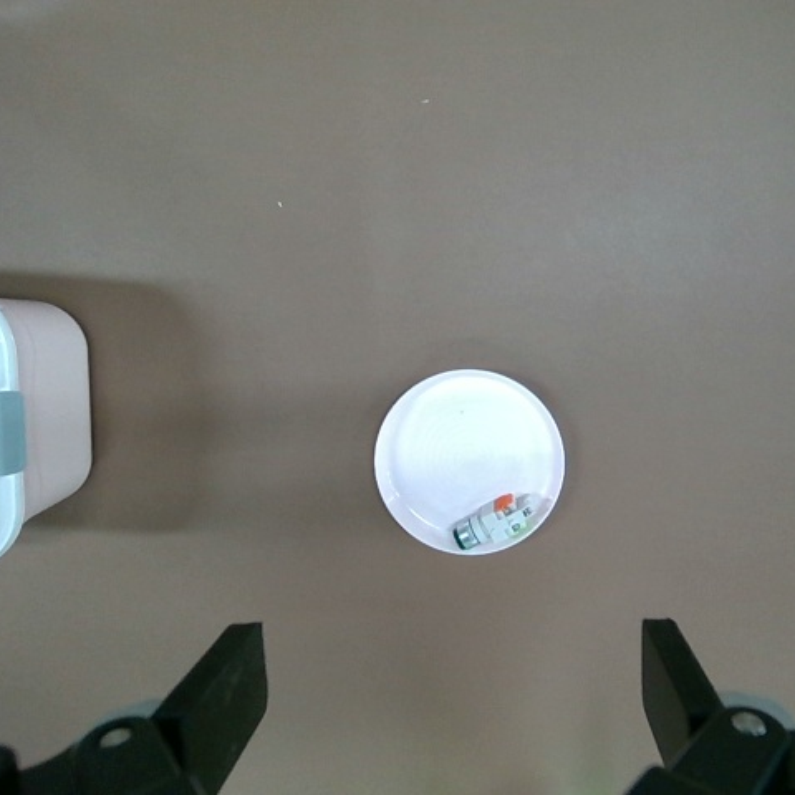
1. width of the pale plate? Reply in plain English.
185 mm
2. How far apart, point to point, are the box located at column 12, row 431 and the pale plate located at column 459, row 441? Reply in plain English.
approx 366 mm
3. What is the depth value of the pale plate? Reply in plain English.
Estimated at 629 mm.
